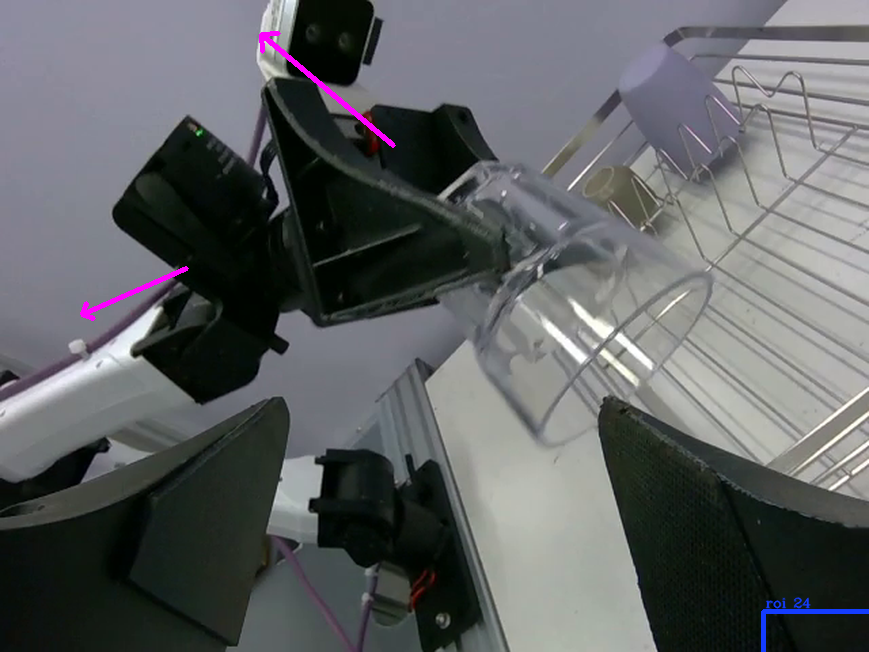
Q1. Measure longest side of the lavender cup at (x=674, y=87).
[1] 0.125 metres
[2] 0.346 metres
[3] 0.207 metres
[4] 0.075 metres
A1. 1

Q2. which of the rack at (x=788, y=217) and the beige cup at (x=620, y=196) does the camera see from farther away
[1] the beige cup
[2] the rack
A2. 1

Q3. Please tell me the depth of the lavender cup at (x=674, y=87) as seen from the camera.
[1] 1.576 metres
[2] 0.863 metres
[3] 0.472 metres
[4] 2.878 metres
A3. 3

